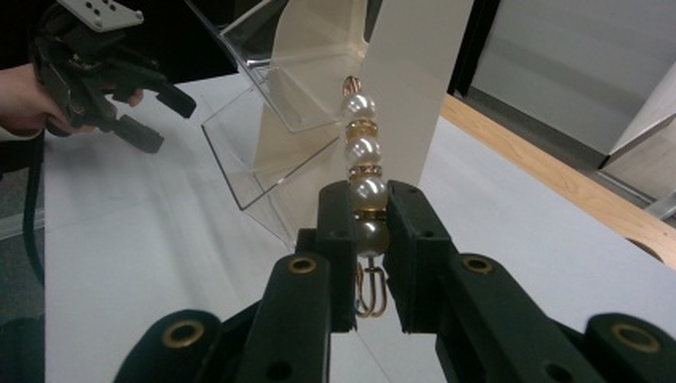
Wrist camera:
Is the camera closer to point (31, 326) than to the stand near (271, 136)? Yes.
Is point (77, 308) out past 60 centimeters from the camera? No.
